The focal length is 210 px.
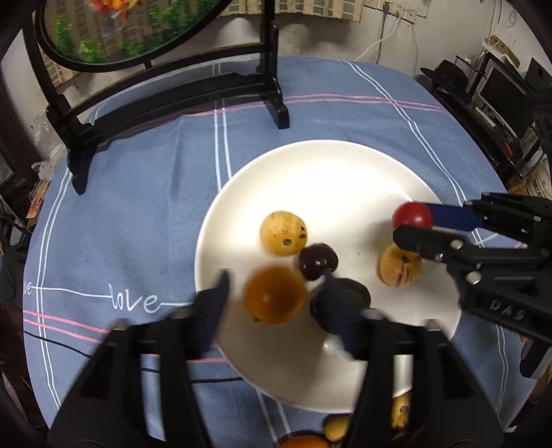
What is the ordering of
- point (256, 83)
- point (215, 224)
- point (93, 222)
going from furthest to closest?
1. point (256, 83)
2. point (93, 222)
3. point (215, 224)

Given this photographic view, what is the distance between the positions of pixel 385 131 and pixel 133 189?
356 millimetres

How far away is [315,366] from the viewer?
0.445 feet

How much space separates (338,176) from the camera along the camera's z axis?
0.710ft

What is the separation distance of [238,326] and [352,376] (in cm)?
10.4

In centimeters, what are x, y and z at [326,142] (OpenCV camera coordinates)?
(5.4, -8.1, 21.2)

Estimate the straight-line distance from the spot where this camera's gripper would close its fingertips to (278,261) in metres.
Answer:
0.048

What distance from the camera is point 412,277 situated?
0.145m

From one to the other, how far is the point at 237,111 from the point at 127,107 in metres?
0.178

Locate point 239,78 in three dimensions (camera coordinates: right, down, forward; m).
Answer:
(-0.053, -0.206, 0.261)

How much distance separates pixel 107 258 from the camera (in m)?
0.175

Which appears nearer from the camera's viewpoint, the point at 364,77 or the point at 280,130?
the point at 280,130

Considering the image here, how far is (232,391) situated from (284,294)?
0.103 m

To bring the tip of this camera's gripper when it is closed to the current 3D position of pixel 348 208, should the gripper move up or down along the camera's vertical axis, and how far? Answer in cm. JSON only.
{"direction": "up", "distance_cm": 4.5}

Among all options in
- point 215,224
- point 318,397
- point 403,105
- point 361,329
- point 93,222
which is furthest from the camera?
point 403,105

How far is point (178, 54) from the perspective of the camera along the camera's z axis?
0.610 metres

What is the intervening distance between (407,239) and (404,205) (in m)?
0.025

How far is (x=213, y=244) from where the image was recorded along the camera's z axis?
0.164m

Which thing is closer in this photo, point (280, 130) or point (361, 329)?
point (361, 329)

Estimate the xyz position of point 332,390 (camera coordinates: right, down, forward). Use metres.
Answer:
(0.043, 0.132, 0.118)

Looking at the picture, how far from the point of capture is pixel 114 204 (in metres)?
0.209

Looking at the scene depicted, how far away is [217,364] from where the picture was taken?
5.51 inches

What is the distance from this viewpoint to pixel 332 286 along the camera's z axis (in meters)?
0.095

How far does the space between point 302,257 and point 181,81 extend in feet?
1.387

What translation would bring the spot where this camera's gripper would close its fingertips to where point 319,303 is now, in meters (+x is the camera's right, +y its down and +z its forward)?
(0.032, 0.027, 0.012)

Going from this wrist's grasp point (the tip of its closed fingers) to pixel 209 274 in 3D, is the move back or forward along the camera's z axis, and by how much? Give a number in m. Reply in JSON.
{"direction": "forward", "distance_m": 0.021}

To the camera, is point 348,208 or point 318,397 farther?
point 348,208
